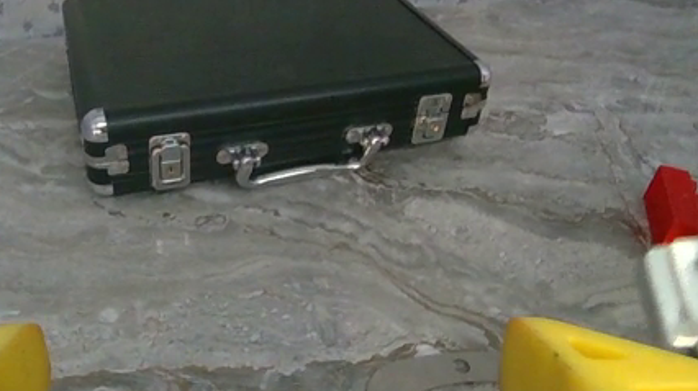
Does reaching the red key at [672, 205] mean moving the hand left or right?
Right
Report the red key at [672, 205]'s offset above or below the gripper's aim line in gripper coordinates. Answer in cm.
Down by 16.2 cm
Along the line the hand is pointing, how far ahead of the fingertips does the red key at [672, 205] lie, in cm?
28.6 cm
